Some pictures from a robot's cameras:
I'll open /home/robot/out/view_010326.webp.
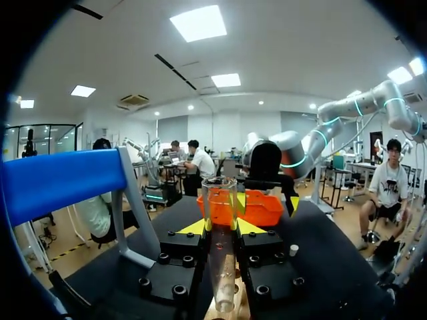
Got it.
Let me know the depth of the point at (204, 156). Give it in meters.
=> 2.42 meters.
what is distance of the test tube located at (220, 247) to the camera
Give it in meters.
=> 0.09 meters.
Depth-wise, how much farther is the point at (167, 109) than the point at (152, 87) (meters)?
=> 1.67 meters.
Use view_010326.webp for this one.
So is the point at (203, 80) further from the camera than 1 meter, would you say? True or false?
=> True.
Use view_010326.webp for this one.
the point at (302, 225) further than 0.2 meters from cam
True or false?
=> True.
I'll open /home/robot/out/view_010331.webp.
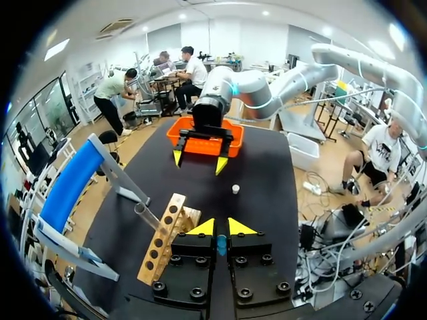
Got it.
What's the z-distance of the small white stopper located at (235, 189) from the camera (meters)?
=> 0.43 meters.
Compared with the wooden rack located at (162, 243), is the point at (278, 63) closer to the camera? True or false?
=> False.
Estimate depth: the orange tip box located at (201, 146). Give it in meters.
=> 0.53 meters.
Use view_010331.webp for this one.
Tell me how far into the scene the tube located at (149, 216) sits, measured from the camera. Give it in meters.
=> 0.20 meters.
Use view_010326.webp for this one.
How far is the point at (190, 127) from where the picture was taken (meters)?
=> 5.53 meters.
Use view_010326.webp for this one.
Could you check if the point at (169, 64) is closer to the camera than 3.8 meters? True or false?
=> True.
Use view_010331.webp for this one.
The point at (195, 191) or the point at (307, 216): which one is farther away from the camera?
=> The point at (307, 216).
